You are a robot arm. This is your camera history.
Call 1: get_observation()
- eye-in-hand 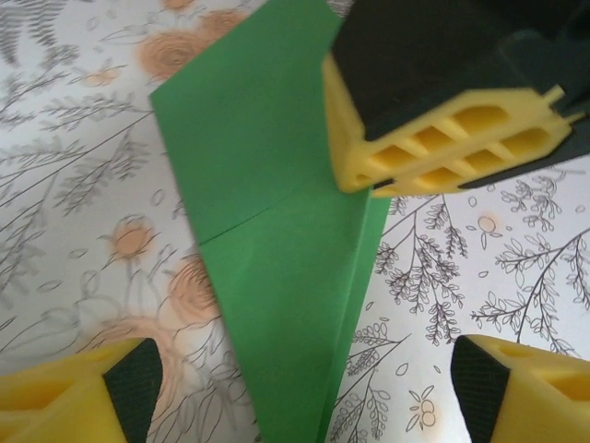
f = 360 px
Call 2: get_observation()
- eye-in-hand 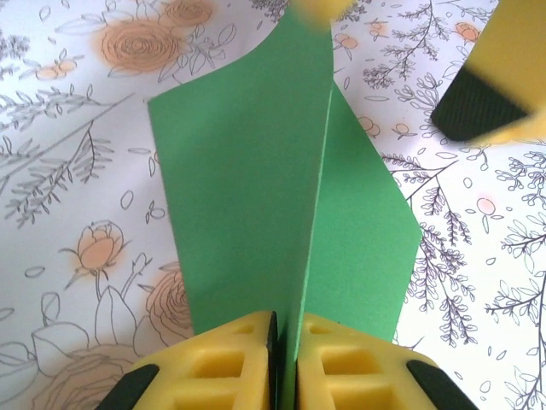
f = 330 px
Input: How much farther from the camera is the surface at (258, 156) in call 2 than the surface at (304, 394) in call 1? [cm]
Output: 2.3 centimetres
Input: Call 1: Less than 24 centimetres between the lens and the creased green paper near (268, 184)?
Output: yes
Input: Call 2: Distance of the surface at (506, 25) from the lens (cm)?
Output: 9.7 centimetres
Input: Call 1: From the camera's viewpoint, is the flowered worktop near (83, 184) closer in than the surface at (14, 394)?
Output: no
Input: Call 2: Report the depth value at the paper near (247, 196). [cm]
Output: 13.6 centimetres
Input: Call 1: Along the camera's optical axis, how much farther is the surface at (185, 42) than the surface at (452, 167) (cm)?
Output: 11.8 centimetres
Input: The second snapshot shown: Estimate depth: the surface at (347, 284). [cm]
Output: 12.5 centimetres
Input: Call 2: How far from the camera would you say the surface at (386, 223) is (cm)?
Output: 14.0 centimetres
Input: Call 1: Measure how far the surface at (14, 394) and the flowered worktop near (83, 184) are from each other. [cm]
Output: 11.5 centimetres
